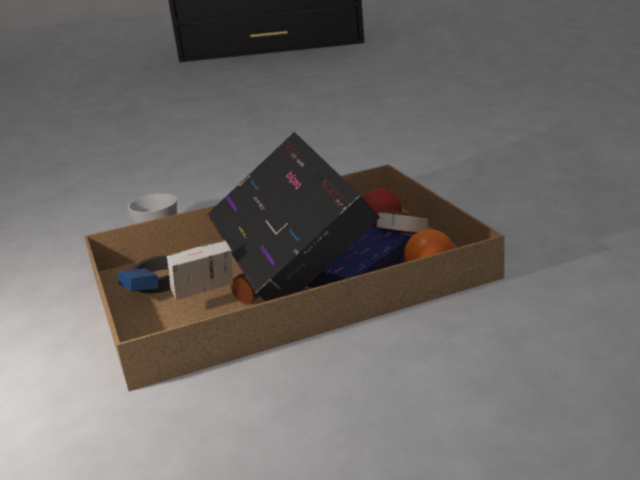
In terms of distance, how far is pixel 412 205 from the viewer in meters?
1.447

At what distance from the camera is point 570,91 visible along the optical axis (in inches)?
83.62

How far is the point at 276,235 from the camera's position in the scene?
1149 mm

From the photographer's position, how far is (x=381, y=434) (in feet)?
2.942

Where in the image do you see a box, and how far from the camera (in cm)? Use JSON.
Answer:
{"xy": [290, 219], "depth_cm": 115.2}

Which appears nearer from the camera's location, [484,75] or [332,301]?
[332,301]

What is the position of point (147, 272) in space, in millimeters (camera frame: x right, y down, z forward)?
(-280, 53, 1227)

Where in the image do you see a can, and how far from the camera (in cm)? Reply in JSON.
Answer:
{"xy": [401, 222], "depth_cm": 125.7}

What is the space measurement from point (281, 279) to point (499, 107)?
1.171 metres

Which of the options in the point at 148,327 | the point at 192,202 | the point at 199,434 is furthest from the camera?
the point at 192,202

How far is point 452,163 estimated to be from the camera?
1.697 metres

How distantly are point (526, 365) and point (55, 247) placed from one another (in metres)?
0.946

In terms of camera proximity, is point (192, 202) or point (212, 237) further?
point (192, 202)

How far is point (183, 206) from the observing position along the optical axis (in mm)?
1619

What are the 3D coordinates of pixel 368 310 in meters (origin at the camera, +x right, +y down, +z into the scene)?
(0.072, 0.105, 1.127)

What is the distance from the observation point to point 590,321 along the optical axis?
42.14 inches

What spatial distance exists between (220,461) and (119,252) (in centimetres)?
59.2

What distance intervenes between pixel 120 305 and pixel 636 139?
1.202 metres

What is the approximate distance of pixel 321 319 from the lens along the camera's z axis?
110.1 cm
